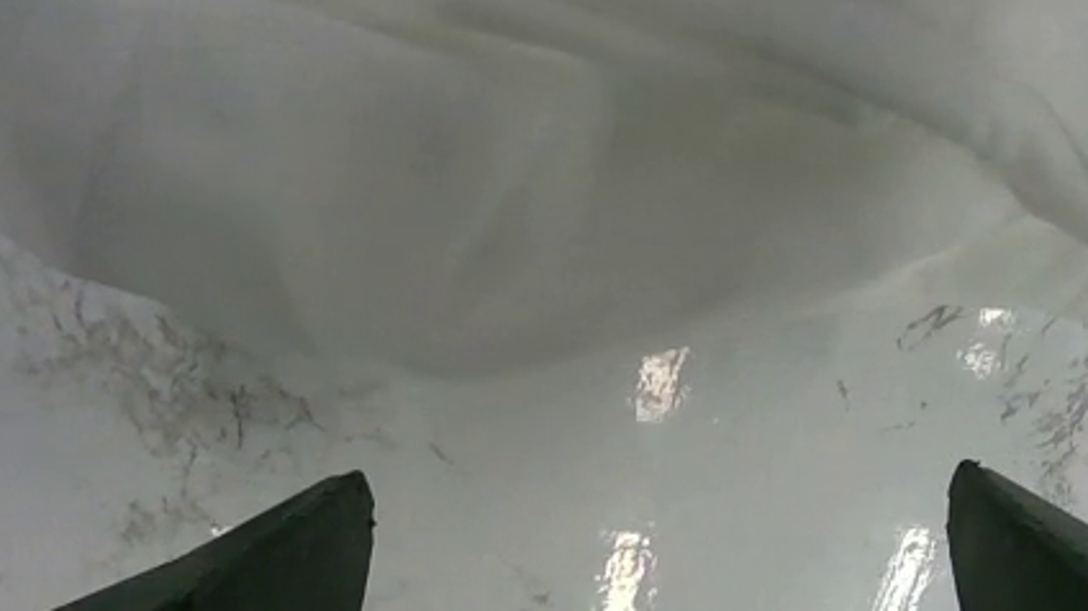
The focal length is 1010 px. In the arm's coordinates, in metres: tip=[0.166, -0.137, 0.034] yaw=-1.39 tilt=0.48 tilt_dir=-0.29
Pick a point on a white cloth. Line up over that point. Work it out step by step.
White cloth: at (473, 62)
Going straight down, the gripper lands at: (620, 413)
Offset right in the image ≈ -0.019 m
Offset up in the image ≈ 0.060 m
Image right, in the arm's axes = (cos(yaw), sin(yaw)) = (cos(-1.39), sin(-1.39)) = (0.180, -0.984)
Image up, in the arm's axes = (-sin(yaw), cos(yaw)) = (0.984, 0.180)
Move = offset right × image right + offset up × image up = -0.019 × (0.180, -0.984) + 0.060 × (0.984, 0.180) = (0.056, 0.029) m
New position = tip + move = (0.166, -0.137) + (0.056, 0.029) = (0.222, -0.108) m
Length of the move = √(0.056² + 0.029²) = 0.063 m
Lined up already (within 0.02 m)? 0.063 ≥ 0.02, so no
